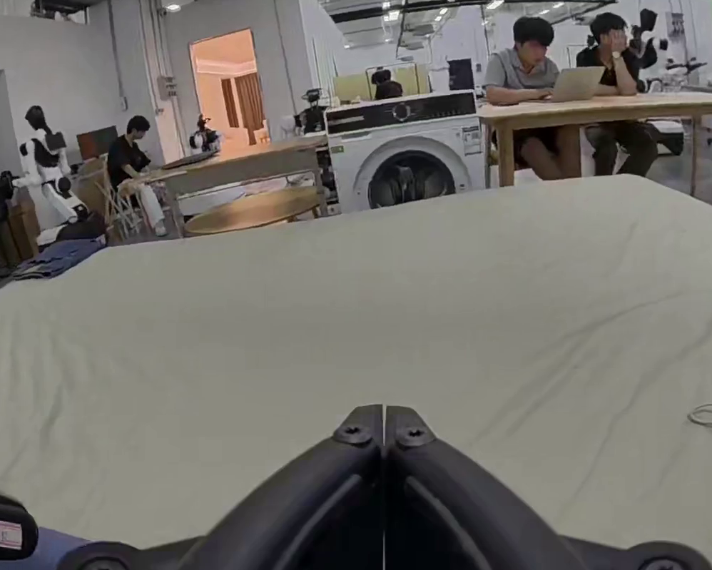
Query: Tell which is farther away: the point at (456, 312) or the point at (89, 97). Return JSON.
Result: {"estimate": "point at (89, 97)"}
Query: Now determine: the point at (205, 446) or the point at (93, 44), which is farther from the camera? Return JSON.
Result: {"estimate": "point at (93, 44)"}
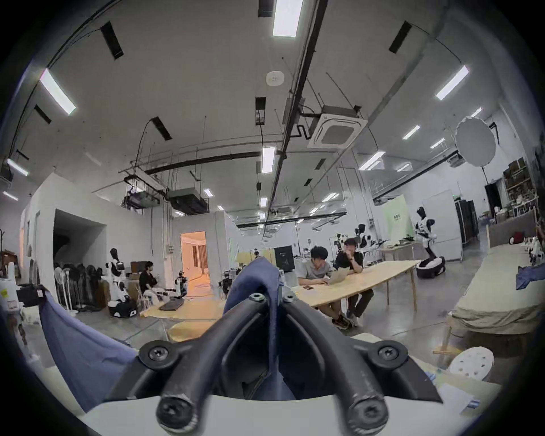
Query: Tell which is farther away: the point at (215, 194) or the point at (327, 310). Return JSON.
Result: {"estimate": "point at (215, 194)"}
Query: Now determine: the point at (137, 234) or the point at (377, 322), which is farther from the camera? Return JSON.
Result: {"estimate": "point at (137, 234)"}
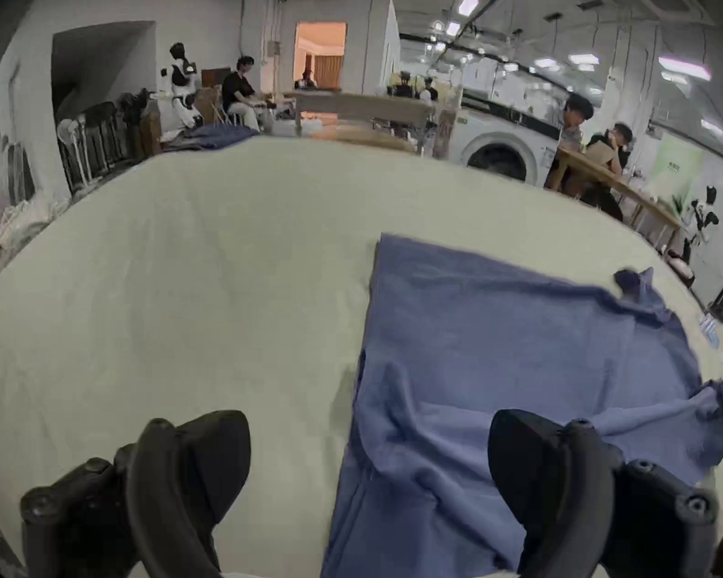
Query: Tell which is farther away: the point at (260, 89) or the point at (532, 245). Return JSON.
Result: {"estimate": "point at (260, 89)"}
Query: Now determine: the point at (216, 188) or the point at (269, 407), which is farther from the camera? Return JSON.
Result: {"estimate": "point at (216, 188)"}
